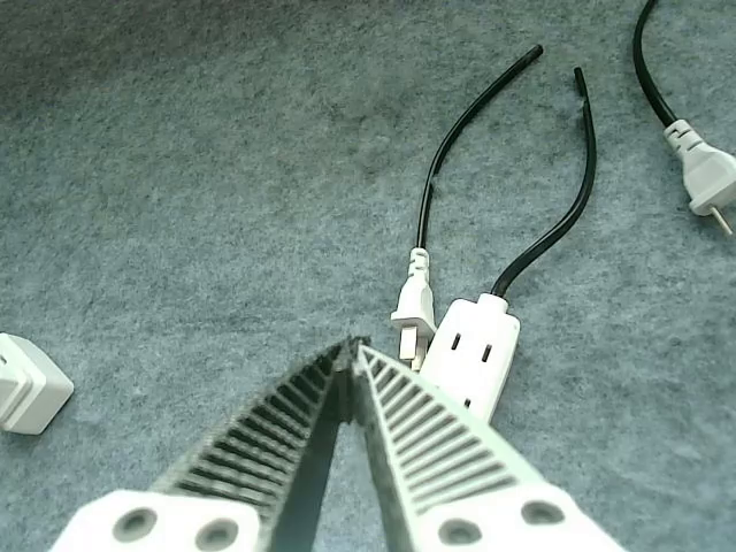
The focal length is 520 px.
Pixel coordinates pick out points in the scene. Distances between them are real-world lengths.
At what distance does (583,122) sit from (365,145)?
10.4 cm

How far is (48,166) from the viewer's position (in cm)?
32.4

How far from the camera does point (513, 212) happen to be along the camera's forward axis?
230 millimetres

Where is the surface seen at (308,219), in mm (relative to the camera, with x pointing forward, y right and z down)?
(258, -29, -28)

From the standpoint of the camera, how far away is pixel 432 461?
0.089 m

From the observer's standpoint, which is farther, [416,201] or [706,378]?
[416,201]

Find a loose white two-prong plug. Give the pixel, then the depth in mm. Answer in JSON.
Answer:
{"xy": [413, 306], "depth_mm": 204}

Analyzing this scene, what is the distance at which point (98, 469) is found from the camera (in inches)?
9.28

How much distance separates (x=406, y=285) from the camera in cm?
21.5

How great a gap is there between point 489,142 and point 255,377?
0.154m

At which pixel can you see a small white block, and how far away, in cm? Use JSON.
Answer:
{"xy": [23, 385], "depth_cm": 23.6}

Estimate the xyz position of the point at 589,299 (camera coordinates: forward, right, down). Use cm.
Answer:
(20.6, 8.8, 0.9)

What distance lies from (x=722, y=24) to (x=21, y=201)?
1.283ft

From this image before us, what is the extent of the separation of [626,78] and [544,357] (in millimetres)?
138

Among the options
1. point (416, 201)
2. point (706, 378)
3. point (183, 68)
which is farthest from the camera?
point (183, 68)

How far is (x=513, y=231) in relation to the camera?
22.6cm

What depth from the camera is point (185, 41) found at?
335mm

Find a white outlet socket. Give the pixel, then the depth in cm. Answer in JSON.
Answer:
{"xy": [477, 353], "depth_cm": 19.1}

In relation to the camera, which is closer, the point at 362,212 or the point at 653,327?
the point at 653,327

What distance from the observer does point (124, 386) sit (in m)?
0.248
